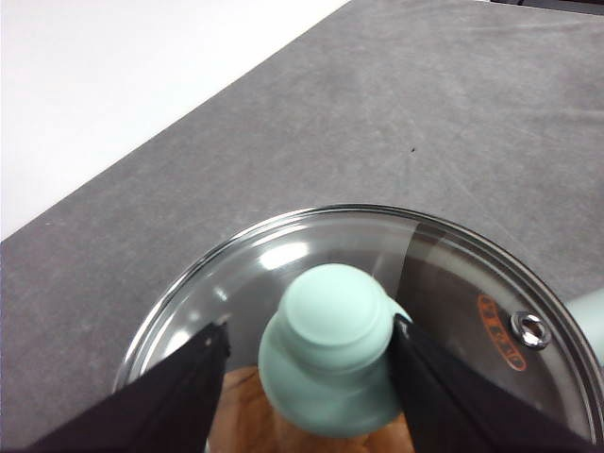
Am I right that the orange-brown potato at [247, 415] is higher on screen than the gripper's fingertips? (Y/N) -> N
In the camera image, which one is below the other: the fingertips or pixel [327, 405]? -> pixel [327, 405]
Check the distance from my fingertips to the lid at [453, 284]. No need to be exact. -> 3 inches
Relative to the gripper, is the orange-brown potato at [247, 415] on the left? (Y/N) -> Y
